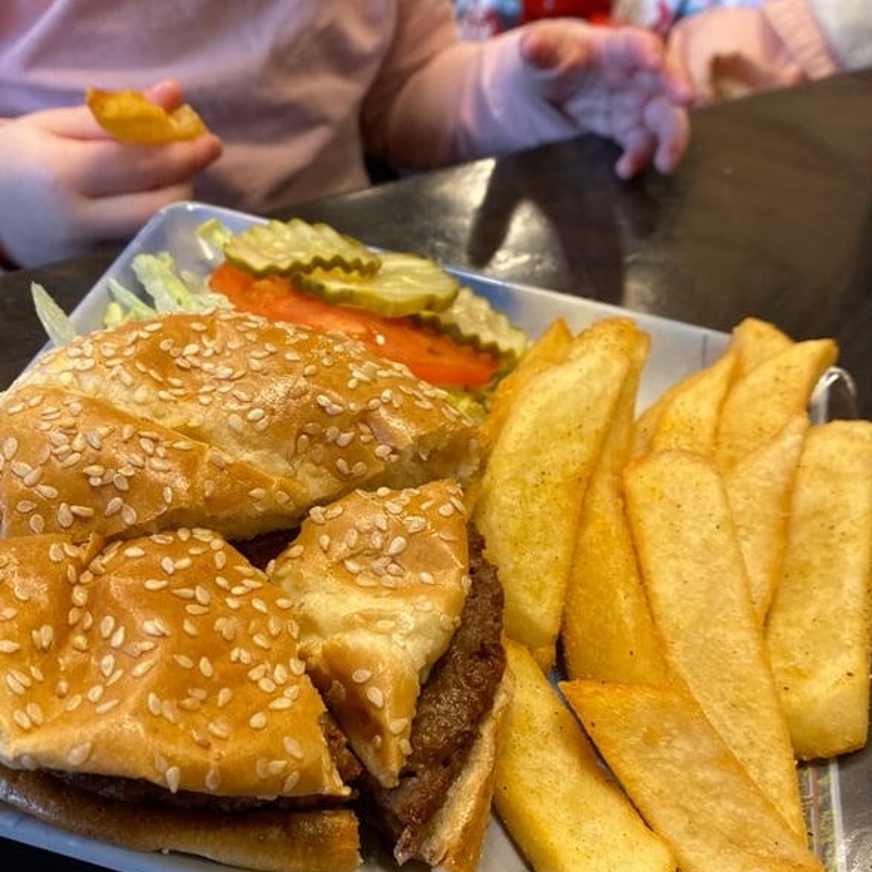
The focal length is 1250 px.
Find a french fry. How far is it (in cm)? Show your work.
Pixel: (709, 615)
Opposite edges: (652, 455), (801, 835)
Span in the image = √((801 - 652)² + (835 - 455)²) = 408 px
True span ≈ 8.0 cm
Depth = focal length × true span / span in the image = 1250 × 8.0 / 408 = 24.5 cm
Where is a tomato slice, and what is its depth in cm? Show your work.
Pixel: (358, 326)
Opposite edges: (213, 275), (495, 373)
Span in the image = √((495 - 213)² + (373 - 275)²) = 299 px
True span ≈ 7.3 cm
Depth = focal length × true span / span in the image = 1250 × 7.3 / 299 = 30.5 cm
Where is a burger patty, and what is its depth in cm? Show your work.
Pixel: (449, 707)
Opposite edges: (398, 853), (479, 532)
Span in the image = √((479 - 398)² + (853 - 532)²) = 331 px
True span ≈ 5.8 cm
Depth = focal length × true span / span in the image = 1250 × 5.8 / 331 = 21.9 cm
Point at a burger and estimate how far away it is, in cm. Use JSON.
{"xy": [210, 600], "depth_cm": 21.0}
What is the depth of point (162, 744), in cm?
19.1
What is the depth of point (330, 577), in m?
0.22
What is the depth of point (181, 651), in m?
0.20
